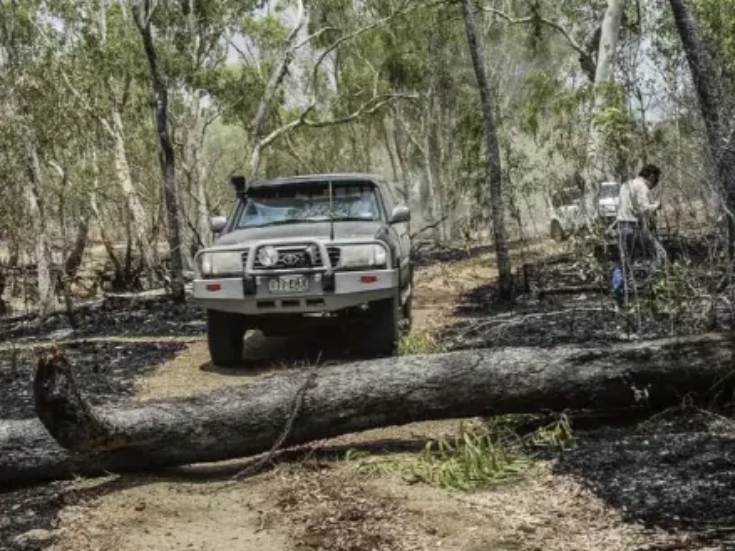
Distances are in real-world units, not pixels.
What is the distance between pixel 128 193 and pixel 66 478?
1445 centimetres

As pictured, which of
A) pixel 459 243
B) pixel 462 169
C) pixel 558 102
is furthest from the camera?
pixel 459 243

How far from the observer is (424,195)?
37834 mm

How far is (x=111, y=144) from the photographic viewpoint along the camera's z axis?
64.2 feet

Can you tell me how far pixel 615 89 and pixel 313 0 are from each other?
15894 mm

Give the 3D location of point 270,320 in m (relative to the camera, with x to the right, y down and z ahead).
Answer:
(-0.92, 0.43, 7.93)

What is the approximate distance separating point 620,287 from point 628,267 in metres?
0.53

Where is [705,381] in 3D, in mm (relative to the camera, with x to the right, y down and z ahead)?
(2139, 668, 5425)

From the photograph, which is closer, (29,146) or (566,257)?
(29,146)

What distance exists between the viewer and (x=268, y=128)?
31814 mm

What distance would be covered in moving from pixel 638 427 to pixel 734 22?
12.6 metres

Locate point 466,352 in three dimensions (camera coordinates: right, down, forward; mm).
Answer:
(676, 528, 5798)

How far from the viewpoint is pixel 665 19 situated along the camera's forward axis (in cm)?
2305

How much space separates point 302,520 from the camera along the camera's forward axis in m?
4.49

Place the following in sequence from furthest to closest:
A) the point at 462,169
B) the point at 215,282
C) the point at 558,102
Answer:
1. the point at 462,169
2. the point at 558,102
3. the point at 215,282

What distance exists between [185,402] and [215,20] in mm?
21420

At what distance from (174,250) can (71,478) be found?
9175 mm

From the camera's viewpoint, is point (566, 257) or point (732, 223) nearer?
point (732, 223)

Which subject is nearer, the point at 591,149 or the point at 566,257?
the point at 591,149

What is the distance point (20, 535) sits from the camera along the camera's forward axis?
431 centimetres

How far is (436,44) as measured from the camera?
29551mm

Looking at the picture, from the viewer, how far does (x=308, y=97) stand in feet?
124

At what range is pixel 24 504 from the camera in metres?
4.72
